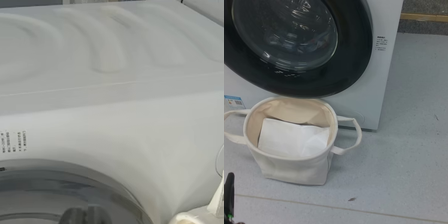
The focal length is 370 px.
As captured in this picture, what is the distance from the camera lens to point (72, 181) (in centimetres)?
45.9

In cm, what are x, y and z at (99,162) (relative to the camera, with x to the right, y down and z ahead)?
(-1.8, 7.0, 50.5)

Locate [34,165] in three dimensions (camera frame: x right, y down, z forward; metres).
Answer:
(-0.098, 0.067, 0.455)

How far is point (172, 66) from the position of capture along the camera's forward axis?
0.57 metres

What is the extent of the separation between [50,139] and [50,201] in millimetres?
85

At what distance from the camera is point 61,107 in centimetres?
45.2

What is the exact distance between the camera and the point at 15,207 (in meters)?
0.47

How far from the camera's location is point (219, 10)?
0.83 m

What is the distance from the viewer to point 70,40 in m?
0.63

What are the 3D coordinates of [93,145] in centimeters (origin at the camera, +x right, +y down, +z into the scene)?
(-2.5, 4.5, 48.7)

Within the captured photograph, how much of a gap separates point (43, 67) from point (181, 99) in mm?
198

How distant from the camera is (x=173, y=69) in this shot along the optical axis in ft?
1.86

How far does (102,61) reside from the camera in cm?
57.1

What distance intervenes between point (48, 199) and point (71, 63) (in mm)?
204

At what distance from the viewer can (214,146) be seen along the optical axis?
55.3 centimetres

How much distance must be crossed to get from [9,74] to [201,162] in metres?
0.30
